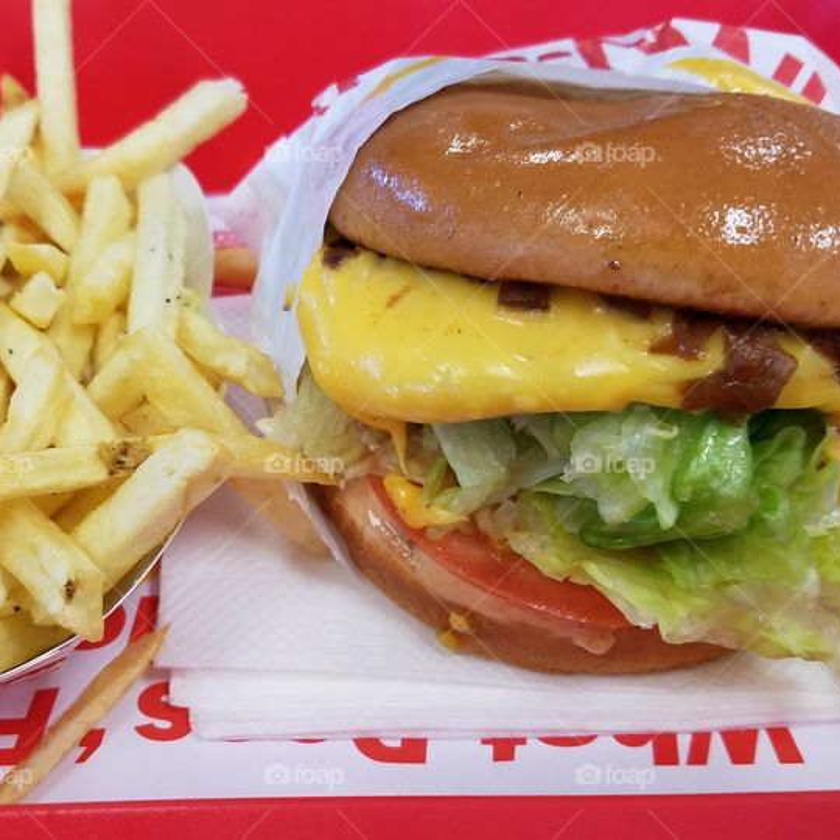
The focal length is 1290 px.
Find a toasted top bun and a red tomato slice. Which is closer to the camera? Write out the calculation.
Toasted top bun: at (661, 204), depth: about 19.0 cm
Red tomato slice: at (507, 574), depth: about 22.7 cm
Depths: 19.0 < 22.7
Closer: toasted top bun
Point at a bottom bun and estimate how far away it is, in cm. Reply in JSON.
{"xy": [473, 602], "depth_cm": 22.9}
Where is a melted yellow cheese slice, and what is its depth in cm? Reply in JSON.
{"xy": [548, 358], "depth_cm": 19.8}
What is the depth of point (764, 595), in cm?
21.6
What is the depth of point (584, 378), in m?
0.196
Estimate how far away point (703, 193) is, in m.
0.190
